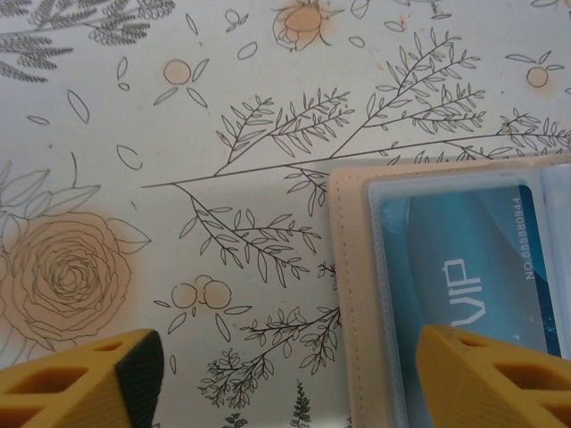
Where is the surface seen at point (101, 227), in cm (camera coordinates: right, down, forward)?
(-5.9, 0.4, 11.5)

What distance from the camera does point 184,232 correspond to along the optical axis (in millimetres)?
117

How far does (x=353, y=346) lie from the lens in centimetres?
11.6

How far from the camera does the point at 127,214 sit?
0.116 m

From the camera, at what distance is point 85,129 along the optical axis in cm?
11.8

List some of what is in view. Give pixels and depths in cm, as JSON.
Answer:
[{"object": "wallet", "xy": [352, 294], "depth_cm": 11.8}, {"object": "card", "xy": [464, 267], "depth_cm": 11.3}]

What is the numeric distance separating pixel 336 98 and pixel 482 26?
0.064 m

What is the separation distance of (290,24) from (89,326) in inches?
4.88

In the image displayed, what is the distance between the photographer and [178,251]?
0.380 ft

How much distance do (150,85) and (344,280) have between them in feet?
0.310

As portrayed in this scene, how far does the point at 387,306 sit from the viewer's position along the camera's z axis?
11.2 cm

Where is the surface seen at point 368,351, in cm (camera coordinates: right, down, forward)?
(2.9, 4.6, 11.6)

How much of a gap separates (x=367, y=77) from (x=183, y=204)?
0.079 meters

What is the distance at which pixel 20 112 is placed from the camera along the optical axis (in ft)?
0.383

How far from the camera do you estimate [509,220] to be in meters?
0.115
